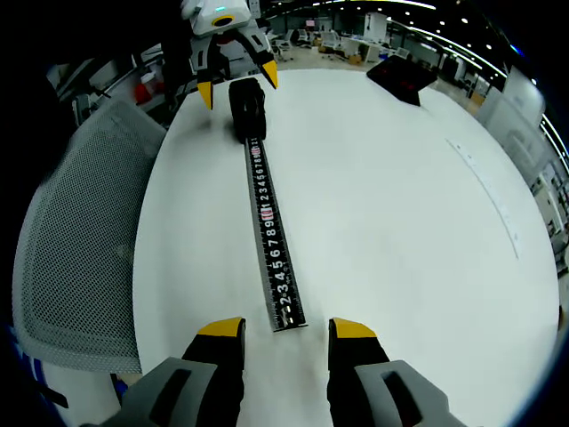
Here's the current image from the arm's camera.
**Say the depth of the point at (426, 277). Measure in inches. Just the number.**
5.6

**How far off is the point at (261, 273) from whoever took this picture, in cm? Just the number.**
15.7

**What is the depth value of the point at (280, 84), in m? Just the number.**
0.384

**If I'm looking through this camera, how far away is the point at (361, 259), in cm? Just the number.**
15.8

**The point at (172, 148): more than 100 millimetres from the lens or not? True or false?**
true

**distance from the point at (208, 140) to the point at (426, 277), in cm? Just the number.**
34.9

